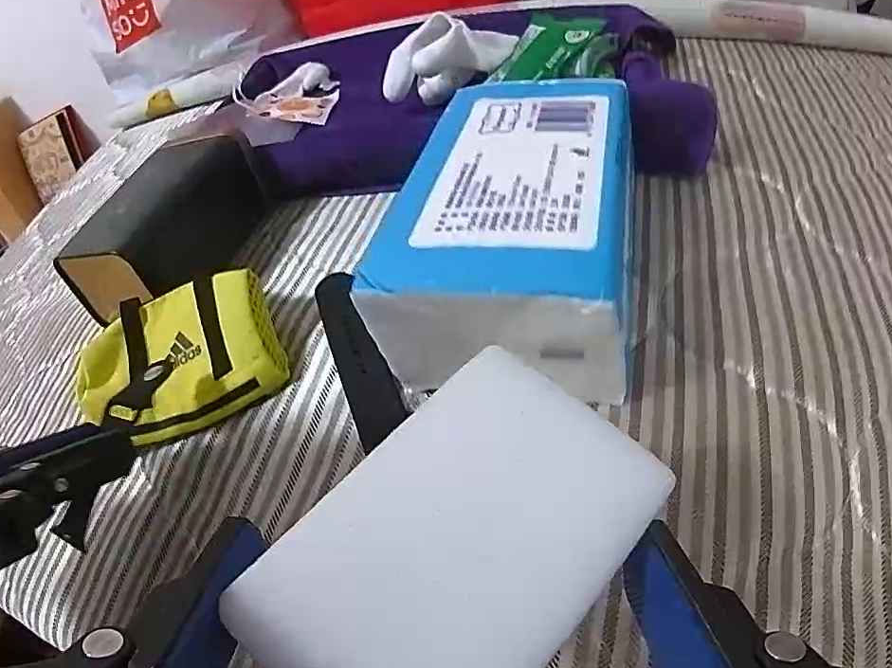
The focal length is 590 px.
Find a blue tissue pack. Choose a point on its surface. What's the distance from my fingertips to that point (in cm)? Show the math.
Where the fingertips would meet: at (450, 535), depth ≈ 12.9 cm
Blue tissue pack: at (503, 235), depth ≈ 18.9 cm
Ahead = object depth - fingertip depth = 18.9 - 12.9 = 6.0 cm
Right of the fingertips ≈ 1.8 cm
Down from the fingertips ≈ -8.3 cm
Straight-line distance = √(ahead² + right² + down²) = √(6.0² + 1.8² + (-8.3)²) = 10.4 cm
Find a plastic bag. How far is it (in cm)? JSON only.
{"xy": [176, 0], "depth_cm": 46.7}
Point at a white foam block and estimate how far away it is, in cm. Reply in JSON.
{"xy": [413, 604], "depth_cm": 9.4}
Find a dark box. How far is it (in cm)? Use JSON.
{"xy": [182, 218], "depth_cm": 28.9}
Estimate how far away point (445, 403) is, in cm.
11.8
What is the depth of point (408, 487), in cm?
10.6
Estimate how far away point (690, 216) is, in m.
0.26
